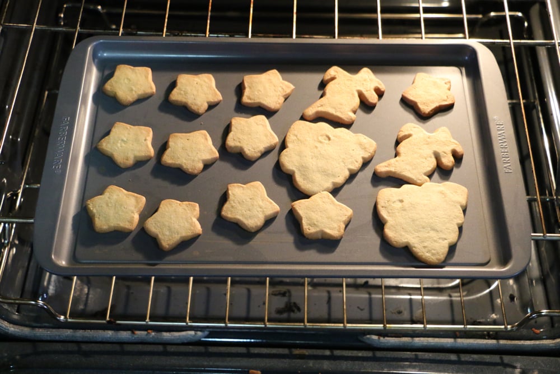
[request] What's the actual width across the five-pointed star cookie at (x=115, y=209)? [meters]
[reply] 0.051m.
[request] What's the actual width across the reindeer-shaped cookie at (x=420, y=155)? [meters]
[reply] 0.056m.
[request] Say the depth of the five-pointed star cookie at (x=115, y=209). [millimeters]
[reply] 607mm.
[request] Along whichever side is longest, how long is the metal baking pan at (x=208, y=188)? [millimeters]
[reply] 438mm.
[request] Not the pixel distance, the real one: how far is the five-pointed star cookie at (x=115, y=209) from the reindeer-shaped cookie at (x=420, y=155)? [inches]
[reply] 11.1in.
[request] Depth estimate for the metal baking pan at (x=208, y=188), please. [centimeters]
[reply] 62.8cm.
